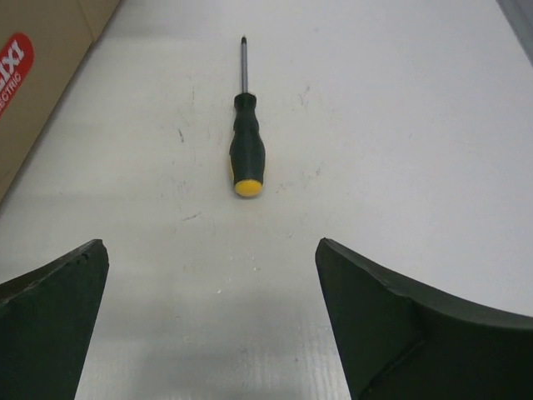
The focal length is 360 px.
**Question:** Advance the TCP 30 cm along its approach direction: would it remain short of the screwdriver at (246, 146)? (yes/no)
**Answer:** No.

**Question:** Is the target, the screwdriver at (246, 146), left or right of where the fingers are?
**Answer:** Right.

